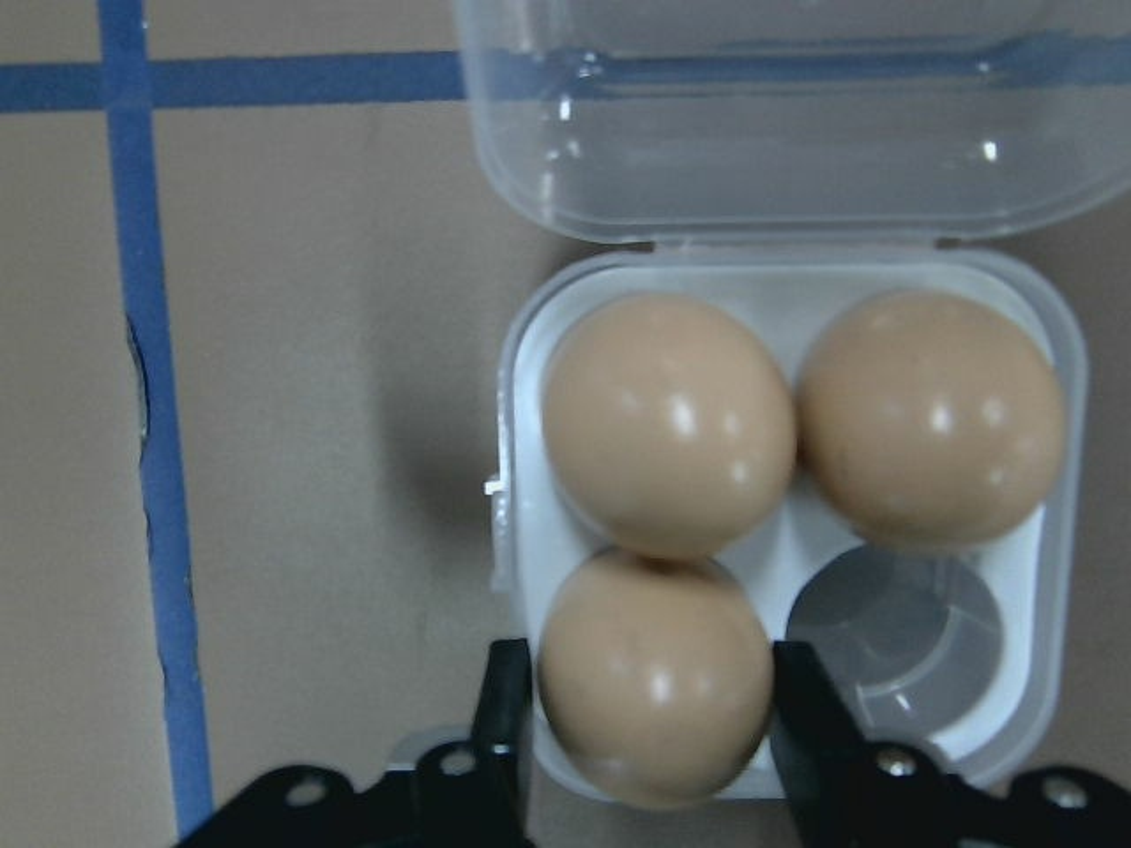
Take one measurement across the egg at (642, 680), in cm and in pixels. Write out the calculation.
Actual size ≈ 3.9 cm
Endpoints: (538, 666), (771, 699)
Size in pixels = √((771 − 538)² + (699 − 666)²) = 235 px
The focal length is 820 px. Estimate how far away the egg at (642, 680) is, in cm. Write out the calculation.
Depth = focal length × actual size ÷ size in pixels = 820 × 3.9 ÷ 235 = 13.6 cm
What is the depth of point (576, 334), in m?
0.133
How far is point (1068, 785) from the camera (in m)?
0.101
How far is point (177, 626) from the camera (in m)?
0.195
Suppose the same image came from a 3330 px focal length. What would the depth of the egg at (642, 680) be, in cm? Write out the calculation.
Depth = focal length × actual size ÷ size in pixels = 3330 × 3.9 ÷ 235 = 55.3 cm
